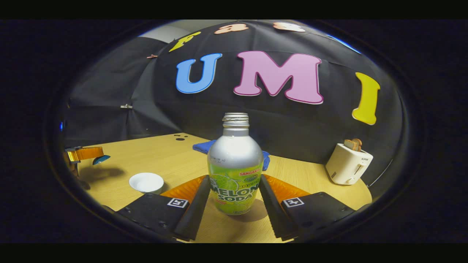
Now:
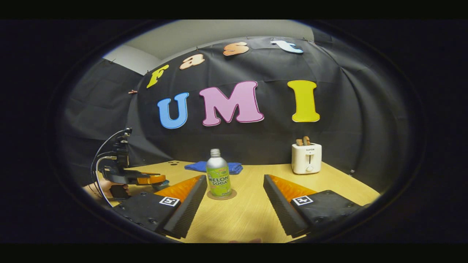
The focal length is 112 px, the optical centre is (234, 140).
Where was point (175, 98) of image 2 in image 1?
[202, 58]
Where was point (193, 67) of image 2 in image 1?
[232, 32]
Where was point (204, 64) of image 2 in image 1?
[248, 31]
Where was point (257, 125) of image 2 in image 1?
[309, 109]
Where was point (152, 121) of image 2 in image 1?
[166, 85]
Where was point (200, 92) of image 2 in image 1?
[239, 54]
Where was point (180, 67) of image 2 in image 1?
[215, 32]
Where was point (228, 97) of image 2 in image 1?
[279, 65]
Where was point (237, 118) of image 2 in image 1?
[287, 93]
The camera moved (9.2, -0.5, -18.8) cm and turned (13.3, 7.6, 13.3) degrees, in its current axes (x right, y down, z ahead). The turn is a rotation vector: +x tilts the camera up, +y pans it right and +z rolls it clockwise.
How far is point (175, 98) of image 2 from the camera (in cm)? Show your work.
In image 1: (202, 58)
Lens distortion: too large to triangulate
Depth ≈ 67.3 cm
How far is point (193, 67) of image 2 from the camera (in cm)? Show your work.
In image 1: (232, 32)
Lens distortion: too large to triangulate
Depth ≈ 59.7 cm
